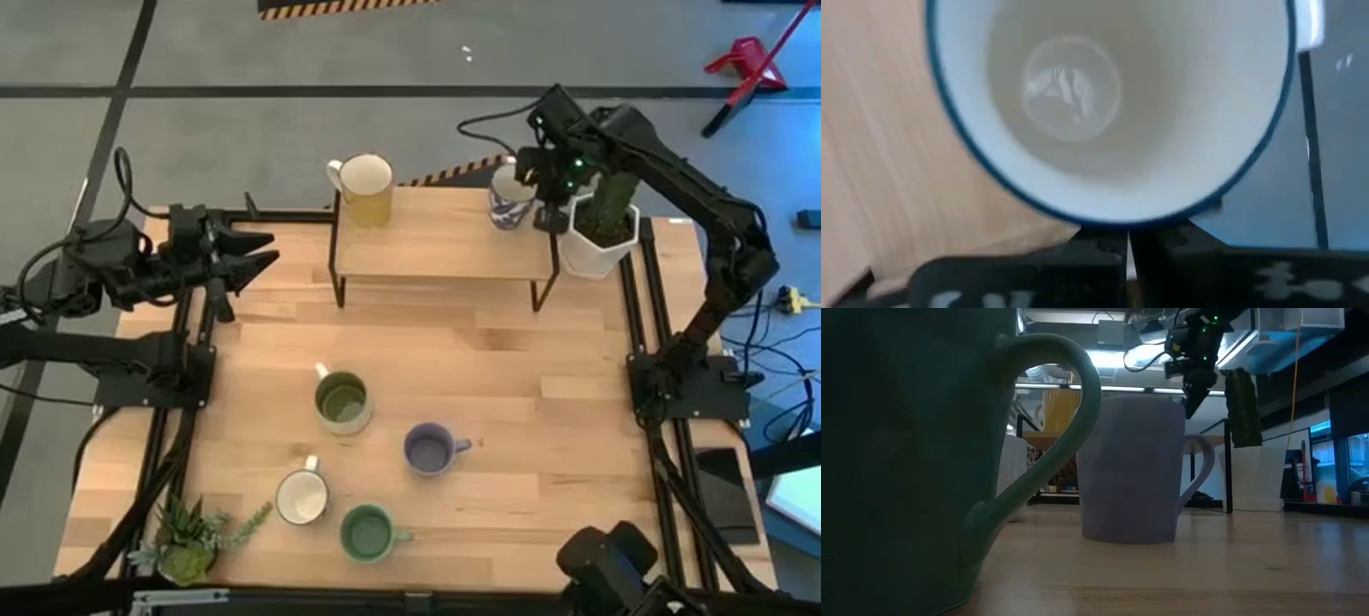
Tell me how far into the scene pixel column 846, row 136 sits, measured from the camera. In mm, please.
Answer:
145
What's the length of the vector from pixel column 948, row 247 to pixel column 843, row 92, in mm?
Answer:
99
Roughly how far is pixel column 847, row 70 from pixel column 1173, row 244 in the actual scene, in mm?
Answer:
176
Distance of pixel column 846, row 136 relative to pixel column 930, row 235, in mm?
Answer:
68
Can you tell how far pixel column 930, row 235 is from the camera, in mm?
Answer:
159
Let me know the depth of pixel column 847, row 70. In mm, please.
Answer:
141
